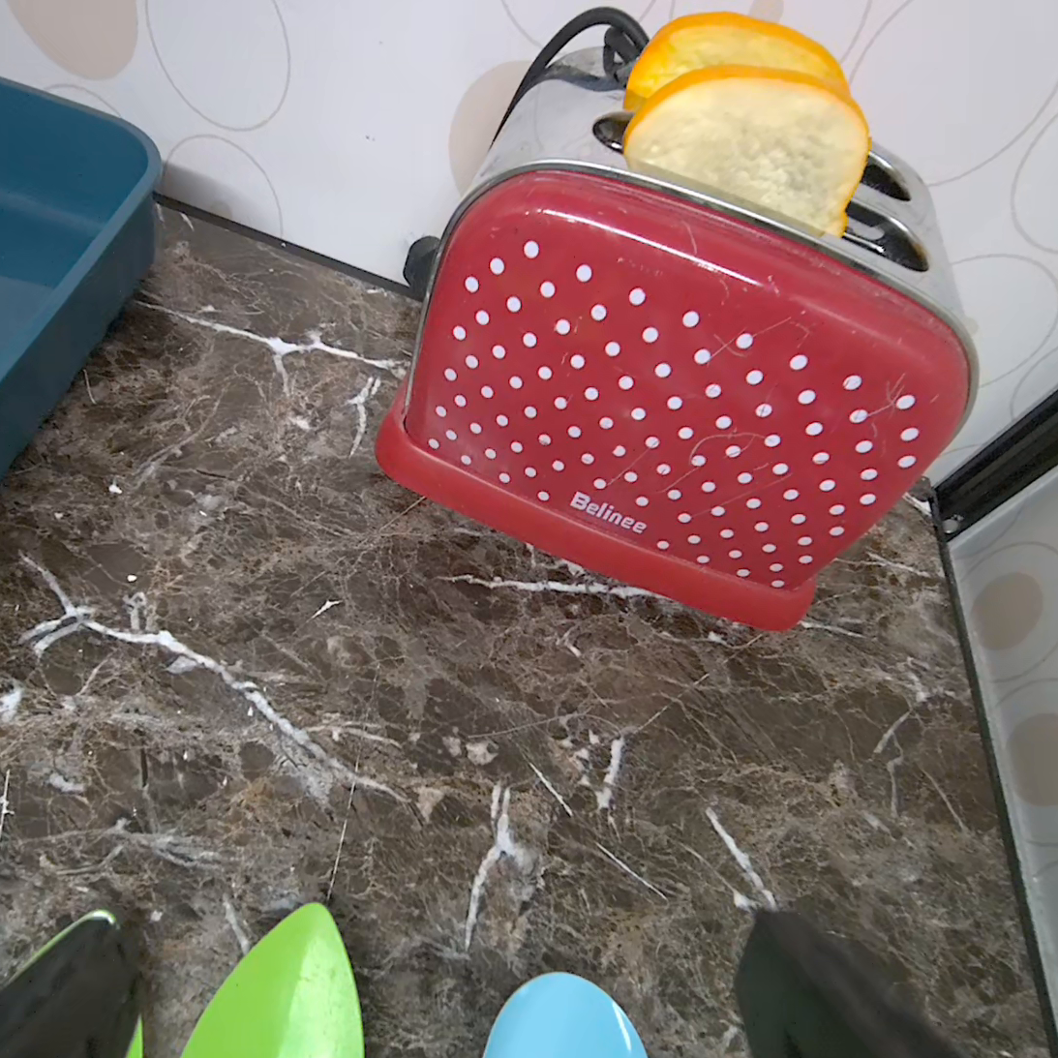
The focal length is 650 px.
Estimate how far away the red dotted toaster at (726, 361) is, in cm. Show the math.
True span ≈ 23.8 cm
Endpoints: (433, 269), (954, 433)
Apparent span = √((954 − 433)² + (433 − 269)²) = 546 px
Distance = focal length × true span / apparent span = 650 × 23.8 / 546 = 28.3 cm
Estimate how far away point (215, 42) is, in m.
0.455
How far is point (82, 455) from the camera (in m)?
0.374
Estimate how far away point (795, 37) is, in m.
0.272
